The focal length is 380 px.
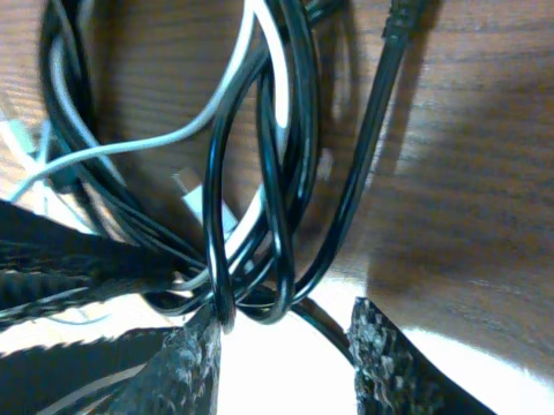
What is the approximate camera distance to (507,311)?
0.272 ft

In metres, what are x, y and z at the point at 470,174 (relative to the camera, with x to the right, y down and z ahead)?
(0.042, -0.007, 0.081)

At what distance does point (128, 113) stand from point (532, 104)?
0.12 m

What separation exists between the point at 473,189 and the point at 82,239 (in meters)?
0.10

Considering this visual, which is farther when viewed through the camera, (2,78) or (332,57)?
(2,78)

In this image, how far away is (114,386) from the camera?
89 millimetres

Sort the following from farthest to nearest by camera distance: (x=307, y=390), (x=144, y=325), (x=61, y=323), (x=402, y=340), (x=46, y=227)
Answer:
1. (x=61, y=323)
2. (x=144, y=325)
3. (x=307, y=390)
4. (x=46, y=227)
5. (x=402, y=340)

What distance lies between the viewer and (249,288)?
0.10 m

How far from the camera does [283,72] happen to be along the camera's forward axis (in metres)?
0.09

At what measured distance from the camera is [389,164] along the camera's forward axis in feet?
0.29

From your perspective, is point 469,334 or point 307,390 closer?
point 469,334

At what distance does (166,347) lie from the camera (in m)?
0.07

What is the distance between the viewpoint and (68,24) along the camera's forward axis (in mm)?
130

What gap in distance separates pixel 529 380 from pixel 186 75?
4.77 inches

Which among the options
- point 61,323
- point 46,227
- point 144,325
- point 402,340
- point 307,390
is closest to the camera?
point 402,340

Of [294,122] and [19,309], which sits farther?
[19,309]

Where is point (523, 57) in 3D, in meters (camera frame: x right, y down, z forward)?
(0.047, -0.029, 0.071)

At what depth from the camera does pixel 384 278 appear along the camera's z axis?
0.317 ft

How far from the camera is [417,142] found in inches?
3.34

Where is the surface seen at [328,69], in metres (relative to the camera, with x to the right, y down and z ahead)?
(0.013, -0.034, 0.092)

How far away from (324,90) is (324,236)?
0.04 meters

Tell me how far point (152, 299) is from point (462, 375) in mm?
99

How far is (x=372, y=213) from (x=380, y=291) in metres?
0.02
